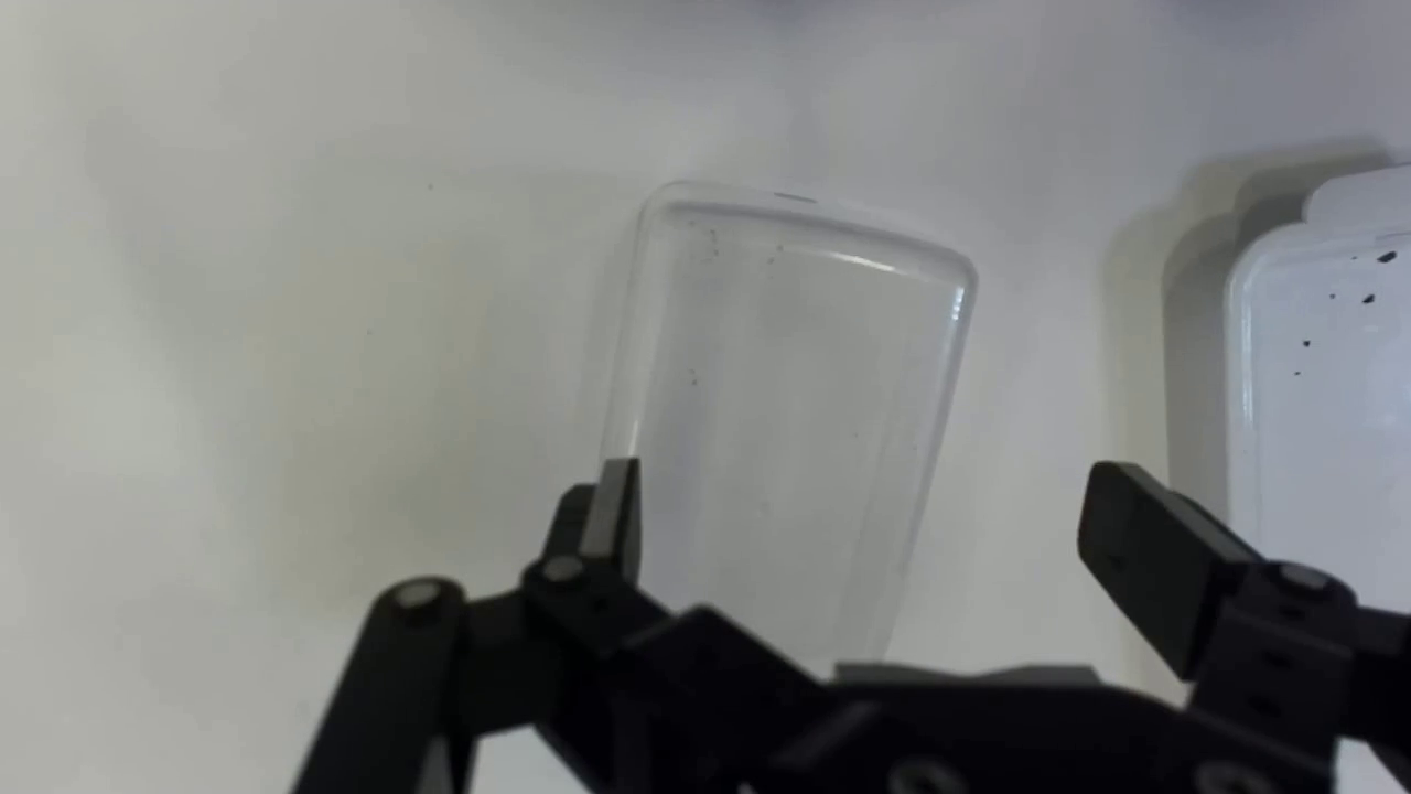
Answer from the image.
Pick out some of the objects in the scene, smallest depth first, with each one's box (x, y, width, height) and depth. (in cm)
- white plastic container: [1226, 168, 185, 624]; 24.5 cm
- clear plastic lid: [603, 183, 374, 481]; 25.2 cm

